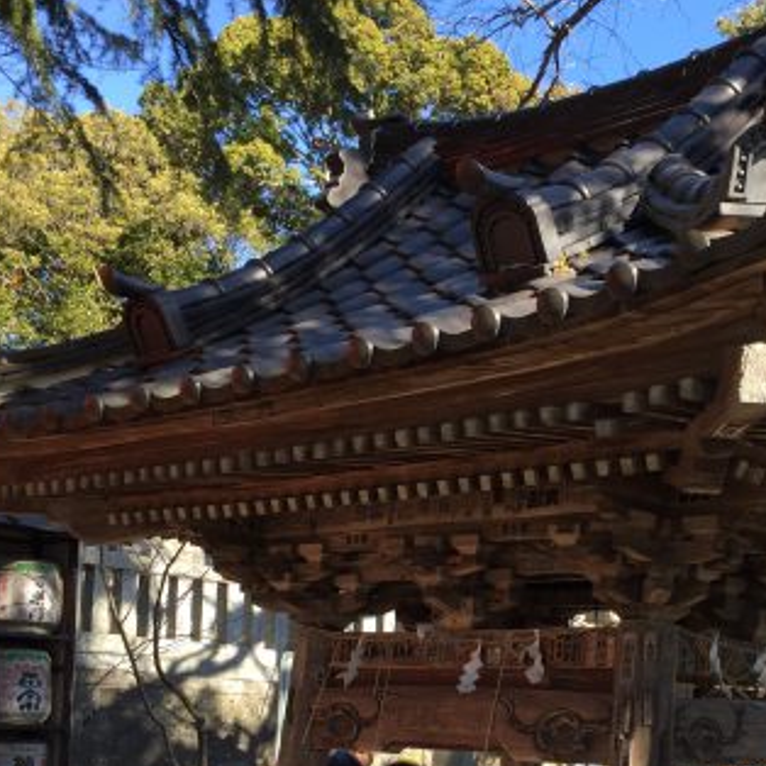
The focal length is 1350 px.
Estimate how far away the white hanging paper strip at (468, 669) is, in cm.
564.5
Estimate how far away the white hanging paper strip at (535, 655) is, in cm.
545.3
